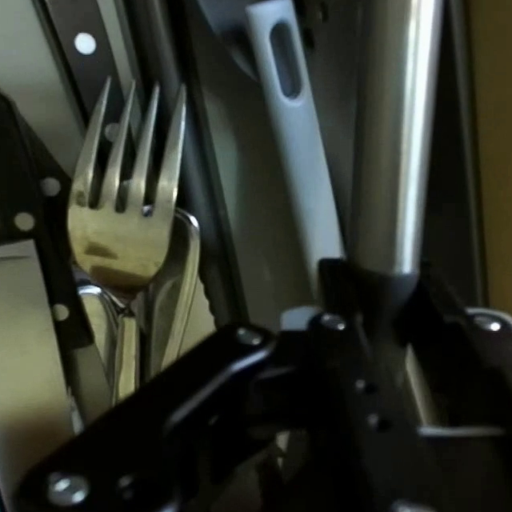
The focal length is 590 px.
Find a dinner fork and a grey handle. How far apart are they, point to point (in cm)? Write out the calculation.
Dinner fork: at (127, 236), depth ≈ 21.5 cm
Grey handle: at (300, 131), depth ≈ 22.5 cm
Difference across the image ≈ 7.6 cm
Depth difference = 22.5 − 21.5 = 1.0 cm
Straight-line distance = √(difference across the image² + depth difference²) = √(7.6² + 1.0²) = 7.7 cm
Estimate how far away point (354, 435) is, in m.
0.086
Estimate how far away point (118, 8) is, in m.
0.227
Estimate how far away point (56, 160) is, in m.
0.234
